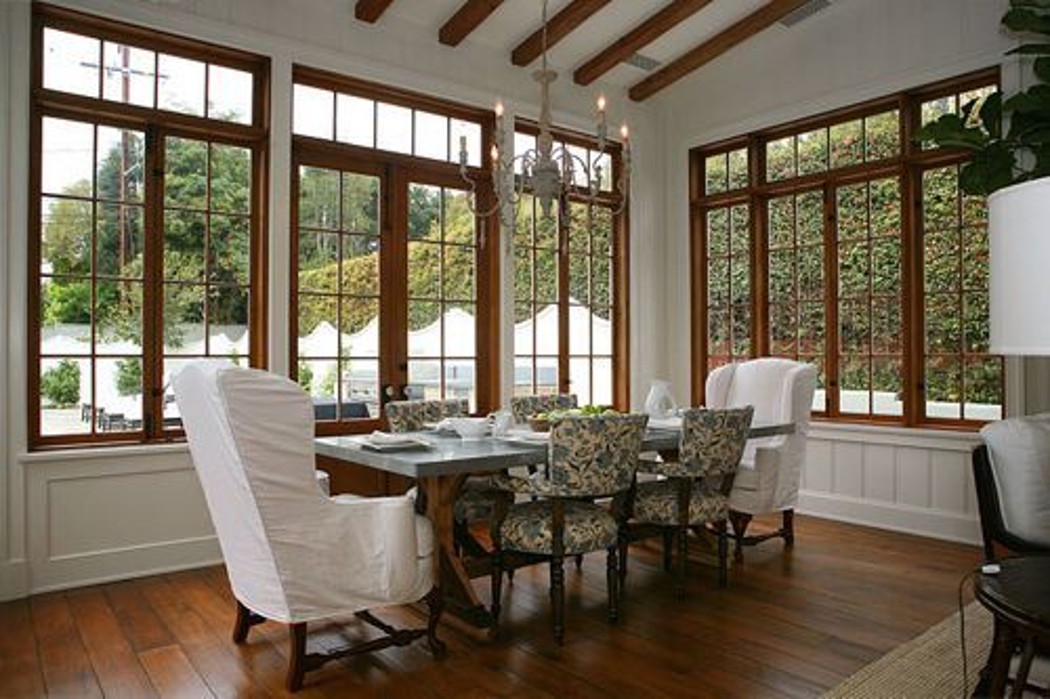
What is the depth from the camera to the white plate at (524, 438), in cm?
352.5
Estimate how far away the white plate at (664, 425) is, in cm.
422.5
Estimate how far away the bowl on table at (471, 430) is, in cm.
356.4
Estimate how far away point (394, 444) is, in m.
3.214
